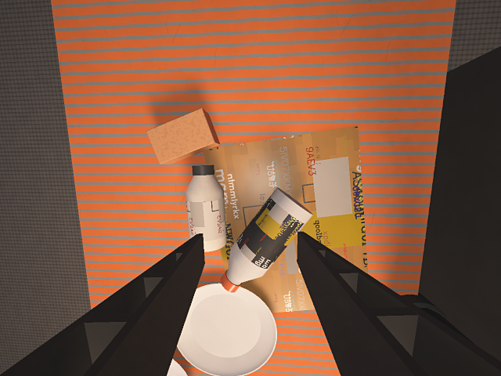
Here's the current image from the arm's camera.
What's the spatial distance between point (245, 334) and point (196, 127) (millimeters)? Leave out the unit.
344
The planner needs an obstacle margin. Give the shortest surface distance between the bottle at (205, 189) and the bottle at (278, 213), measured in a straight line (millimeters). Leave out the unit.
9
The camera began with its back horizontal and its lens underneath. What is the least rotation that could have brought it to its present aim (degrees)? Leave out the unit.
9
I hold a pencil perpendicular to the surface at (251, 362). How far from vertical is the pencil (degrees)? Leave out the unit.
23
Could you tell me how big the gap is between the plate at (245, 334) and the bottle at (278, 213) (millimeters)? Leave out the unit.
10
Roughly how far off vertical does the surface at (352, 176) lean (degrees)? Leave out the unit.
90
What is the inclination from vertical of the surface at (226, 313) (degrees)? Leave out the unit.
90
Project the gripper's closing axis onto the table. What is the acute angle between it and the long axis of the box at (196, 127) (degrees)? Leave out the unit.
19
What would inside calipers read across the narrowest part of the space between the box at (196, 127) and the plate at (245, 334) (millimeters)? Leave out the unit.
200
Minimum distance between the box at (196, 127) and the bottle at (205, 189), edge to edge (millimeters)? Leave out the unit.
17
